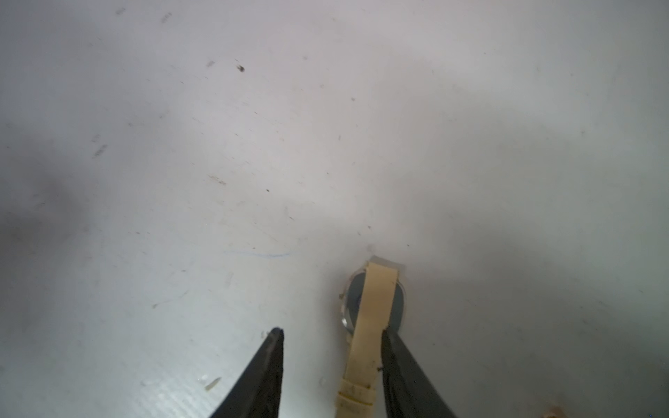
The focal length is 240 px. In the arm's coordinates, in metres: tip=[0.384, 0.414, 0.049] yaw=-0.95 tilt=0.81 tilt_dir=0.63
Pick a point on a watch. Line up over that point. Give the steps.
Watch: at (373, 307)
Spot straight below the gripper: (334, 329)
Gap right in the picture ≈ 0.020 m
Gap up in the picture ≈ 0.010 m
Picture right, in the arm's axes = (cos(yaw), sin(yaw)) = (cos(-0.95), sin(-0.95)) = (0.582, -0.813)
Picture up, in the arm's axes = (-sin(yaw), cos(yaw)) = (0.813, 0.582)
Move = gap right · picture right + gap up · picture up = 0.020 · (0.582, -0.813) + 0.010 · (0.813, 0.582) = (0.020, -0.010) m
New position = tip + move = (0.384, 0.414) + (0.020, -0.010) = (0.404, 0.404) m
Length of the move = √(0.020² + (-0.010)²) = 0.022 m
Lined up before the move (within 0.02 m)? 0.022 ≥ 0.02, so no
